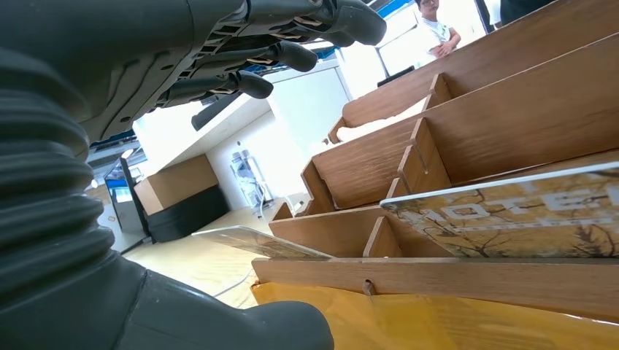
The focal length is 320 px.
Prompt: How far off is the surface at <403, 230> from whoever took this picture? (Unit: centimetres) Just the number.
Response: 14.6

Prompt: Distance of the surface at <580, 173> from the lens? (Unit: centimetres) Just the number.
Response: 4.9

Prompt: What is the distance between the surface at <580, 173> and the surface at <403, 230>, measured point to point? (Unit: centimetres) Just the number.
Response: 10.1

